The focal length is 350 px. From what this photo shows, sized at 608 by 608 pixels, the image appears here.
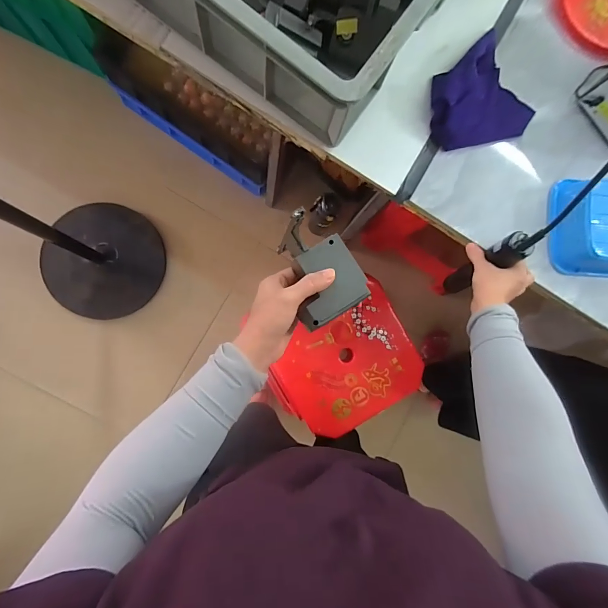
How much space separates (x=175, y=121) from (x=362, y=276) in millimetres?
980

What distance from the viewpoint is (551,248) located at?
0.550m

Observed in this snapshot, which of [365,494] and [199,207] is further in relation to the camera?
[199,207]

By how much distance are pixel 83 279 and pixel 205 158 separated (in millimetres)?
567

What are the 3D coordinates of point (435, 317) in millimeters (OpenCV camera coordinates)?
(455, 48, 1214)

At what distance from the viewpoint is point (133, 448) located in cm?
29.5

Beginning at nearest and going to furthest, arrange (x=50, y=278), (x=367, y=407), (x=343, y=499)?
(x=343, y=499)
(x=367, y=407)
(x=50, y=278)

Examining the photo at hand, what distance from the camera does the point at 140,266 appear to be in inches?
45.96

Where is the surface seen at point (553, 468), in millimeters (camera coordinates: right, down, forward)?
(224, 148, 315)

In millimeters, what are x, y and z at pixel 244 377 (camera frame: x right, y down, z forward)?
(-56, 69, 331)

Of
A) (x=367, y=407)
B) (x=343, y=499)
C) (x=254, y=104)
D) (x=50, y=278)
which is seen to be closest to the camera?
(x=343, y=499)

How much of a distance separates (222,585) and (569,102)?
750mm

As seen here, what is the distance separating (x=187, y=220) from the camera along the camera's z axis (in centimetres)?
123.4

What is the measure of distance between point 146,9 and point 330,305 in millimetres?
479

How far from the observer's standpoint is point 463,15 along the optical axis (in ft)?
1.796

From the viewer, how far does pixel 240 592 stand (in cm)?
18.0

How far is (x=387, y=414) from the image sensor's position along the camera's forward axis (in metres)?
1.411

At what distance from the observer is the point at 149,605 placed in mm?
169

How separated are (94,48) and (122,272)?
64.4 centimetres

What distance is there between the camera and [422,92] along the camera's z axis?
0.522m

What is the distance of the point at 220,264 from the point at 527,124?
0.959 m

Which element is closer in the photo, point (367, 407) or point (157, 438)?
point (157, 438)
